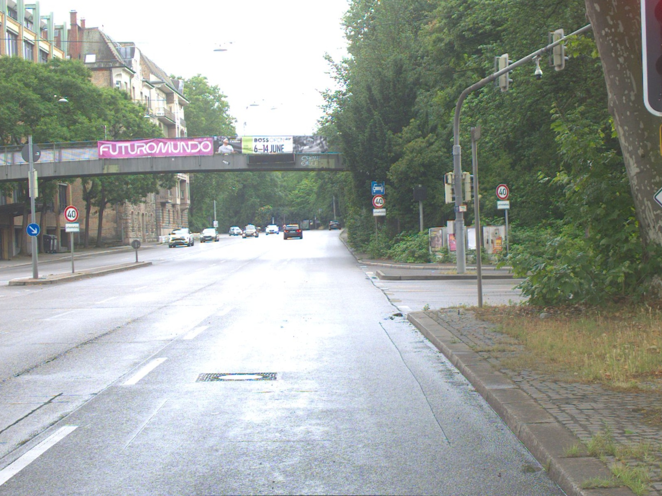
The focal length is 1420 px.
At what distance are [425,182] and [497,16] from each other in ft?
28.3

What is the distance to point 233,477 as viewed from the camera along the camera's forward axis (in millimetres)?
8778

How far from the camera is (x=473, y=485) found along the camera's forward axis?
27.6ft

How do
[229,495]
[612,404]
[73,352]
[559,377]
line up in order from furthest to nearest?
[73,352]
[559,377]
[612,404]
[229,495]

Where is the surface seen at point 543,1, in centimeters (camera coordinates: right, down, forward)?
(819, -947, 5492)

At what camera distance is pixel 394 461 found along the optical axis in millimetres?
9401

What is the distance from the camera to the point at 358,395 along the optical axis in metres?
13.1

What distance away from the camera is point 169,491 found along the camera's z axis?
836 cm

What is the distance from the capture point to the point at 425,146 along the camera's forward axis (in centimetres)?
6055

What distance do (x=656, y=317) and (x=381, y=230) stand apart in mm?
49807

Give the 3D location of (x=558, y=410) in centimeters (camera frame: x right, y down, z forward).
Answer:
(172, 122, 1076)

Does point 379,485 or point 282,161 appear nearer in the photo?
point 379,485

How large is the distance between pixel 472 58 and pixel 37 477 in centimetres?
6208

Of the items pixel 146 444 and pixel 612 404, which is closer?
pixel 146 444

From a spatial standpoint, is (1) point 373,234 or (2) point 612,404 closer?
(2) point 612,404

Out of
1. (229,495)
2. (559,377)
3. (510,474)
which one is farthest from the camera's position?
(559,377)

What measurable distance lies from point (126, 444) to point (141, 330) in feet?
40.9

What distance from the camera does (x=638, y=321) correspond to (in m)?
19.7

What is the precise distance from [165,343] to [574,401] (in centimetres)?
902

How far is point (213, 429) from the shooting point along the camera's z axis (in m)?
10.9

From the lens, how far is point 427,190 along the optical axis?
6259 cm

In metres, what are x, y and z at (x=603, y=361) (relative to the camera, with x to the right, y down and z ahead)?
(2.68, 1.11, 14.05)

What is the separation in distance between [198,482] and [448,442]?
226cm
